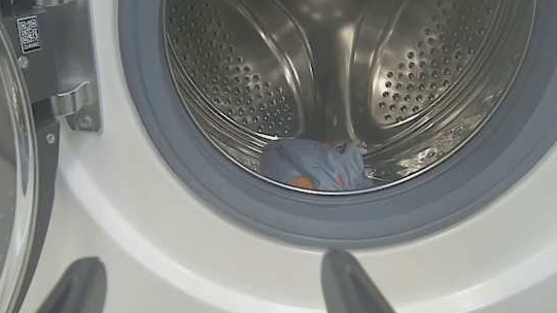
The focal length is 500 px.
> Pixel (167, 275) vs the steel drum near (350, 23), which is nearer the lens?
pixel (167, 275)
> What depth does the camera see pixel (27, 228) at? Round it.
22 centimetres
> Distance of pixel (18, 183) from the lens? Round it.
22 centimetres
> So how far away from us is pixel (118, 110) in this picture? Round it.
38 centimetres
